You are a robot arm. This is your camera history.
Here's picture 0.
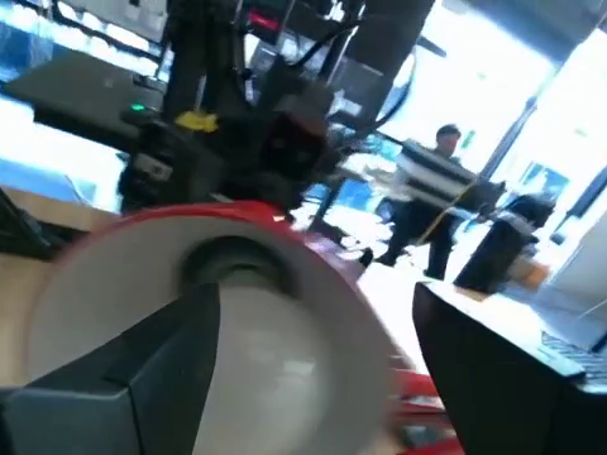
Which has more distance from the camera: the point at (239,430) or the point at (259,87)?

the point at (259,87)

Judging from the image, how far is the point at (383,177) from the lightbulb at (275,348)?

237.7 centimeters

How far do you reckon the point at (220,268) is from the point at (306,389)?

5.0 centimeters

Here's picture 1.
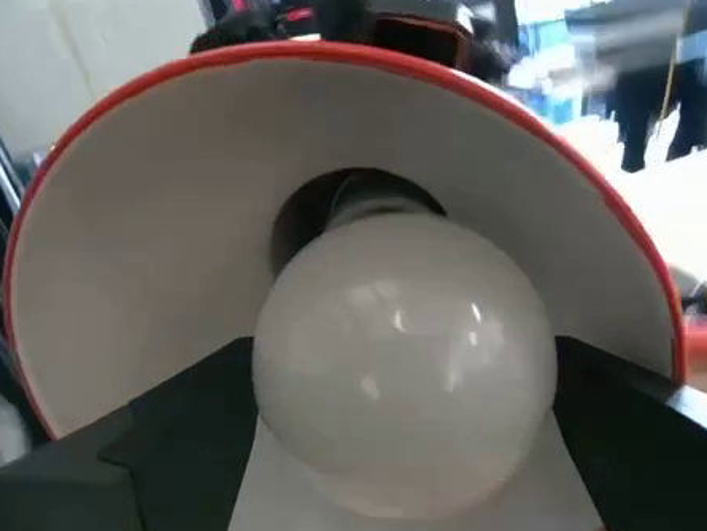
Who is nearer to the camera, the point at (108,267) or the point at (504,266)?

the point at (504,266)

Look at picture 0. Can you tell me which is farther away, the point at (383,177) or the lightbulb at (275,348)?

the point at (383,177)

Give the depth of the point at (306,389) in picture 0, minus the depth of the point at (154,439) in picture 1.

7.3 centimeters

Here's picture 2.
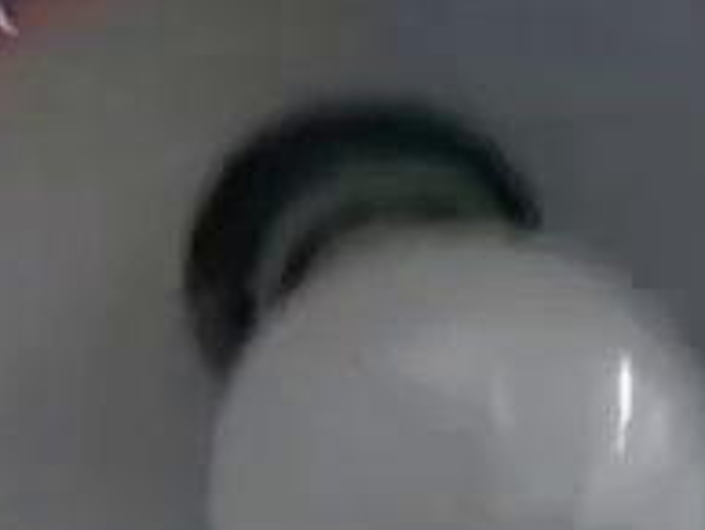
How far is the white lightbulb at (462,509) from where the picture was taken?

12.8 centimeters

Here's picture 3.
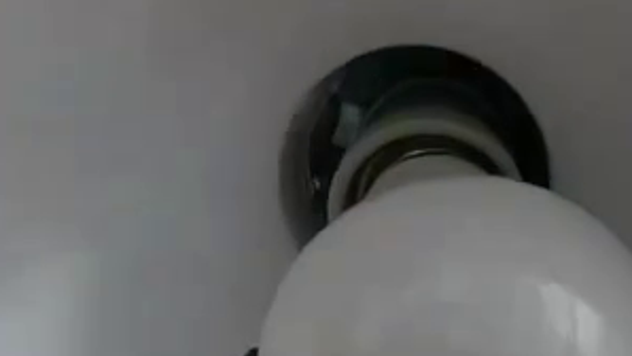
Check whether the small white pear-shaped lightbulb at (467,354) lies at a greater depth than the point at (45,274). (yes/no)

no

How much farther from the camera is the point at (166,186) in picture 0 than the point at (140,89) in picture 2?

12.4 centimeters

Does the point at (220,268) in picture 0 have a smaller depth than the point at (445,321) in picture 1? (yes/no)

no

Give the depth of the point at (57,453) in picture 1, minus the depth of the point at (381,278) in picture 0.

-102.8 centimeters

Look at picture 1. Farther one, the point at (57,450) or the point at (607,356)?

the point at (607,356)

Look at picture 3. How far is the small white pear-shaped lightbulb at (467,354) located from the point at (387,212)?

1.8 centimeters

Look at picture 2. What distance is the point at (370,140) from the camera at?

14.9 centimeters

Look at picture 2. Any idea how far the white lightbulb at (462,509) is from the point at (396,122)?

4.9 centimeters

